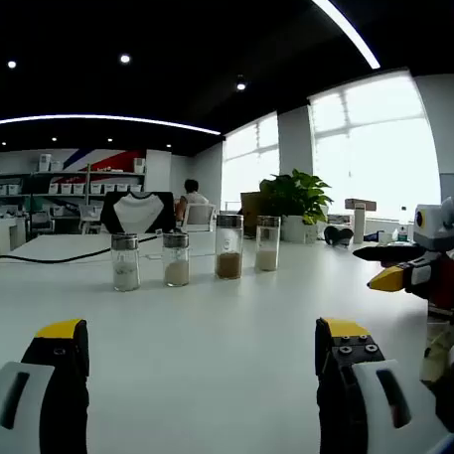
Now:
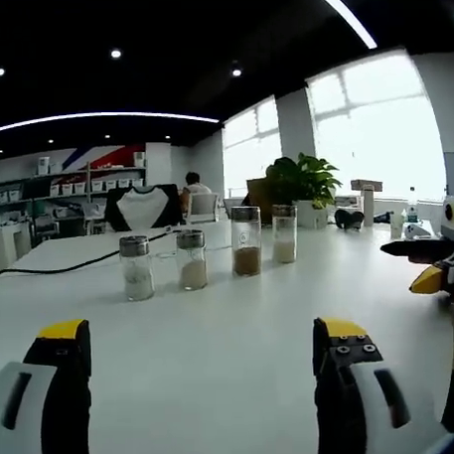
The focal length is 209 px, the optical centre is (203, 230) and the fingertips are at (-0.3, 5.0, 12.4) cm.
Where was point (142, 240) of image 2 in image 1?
[132, 237]
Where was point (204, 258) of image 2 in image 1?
[187, 259]
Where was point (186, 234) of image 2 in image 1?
[172, 235]
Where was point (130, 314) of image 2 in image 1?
[116, 302]
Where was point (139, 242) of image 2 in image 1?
[129, 238]
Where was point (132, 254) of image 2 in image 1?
[122, 248]
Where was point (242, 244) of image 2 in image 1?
[225, 250]
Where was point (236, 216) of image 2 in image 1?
[221, 222]
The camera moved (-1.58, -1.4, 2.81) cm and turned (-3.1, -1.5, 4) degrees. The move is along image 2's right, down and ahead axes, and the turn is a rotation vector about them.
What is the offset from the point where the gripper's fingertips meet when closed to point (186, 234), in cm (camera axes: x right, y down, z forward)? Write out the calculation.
Match in image 1: (172, 235)
Lens distortion: small
Corrected for the turn = (172, 235) rotated by (3.1, 1.5, -4) degrees = (178, 226)
Shift in x = 178 - 186 = -8 px, too small to triangulate
Depth ≈ 31.2 cm
Right of the camera = (x - centre x) * depth / focal length = (186 - 203) * 31.2 / 209 = -2.5 cm
Down from the camera = (y - centre y) * depth / focal length = (234 - 230) * 31.2 / 209 = 0.6 cm
Offset = (right, down, depth) - fingertips = (-2.5, 0.6, 31.2) - (-0.3, 5.0, 12.4) = (-2.2, -4.4, 18.8) cm
Between the fingers? no
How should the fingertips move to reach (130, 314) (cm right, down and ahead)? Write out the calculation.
Match in image 1: (116, 302)
Lens distortion: large, but it mostly cancels out here
Corrected for the turn = (116, 302) rotated by (3.1, 1.5, -4) degrees = (128, 294)
Shift in y = 294 - 314 = -20 px
Pixels from centre = 294 - 230 = 64 px
Depth = (focal length * move down - pixels from centre * move ahead) / shift = (209 * (-1.4) - 64 * 2.81) / (-20) = (-292.6 - 179.84) / (-20) = -472.44 / (-20) = 23.6 cm
Right of the camera ≈ -9.1 cm
Down from the camera ≈ 10.5 cm
Offset = (right, down, depth) - fingertips = (-9.1, 10.5, 23.6) - (-0.3, 5.0, 12.4) = (-8.8, 5.5, 11.2) cm
Between the fingers? no
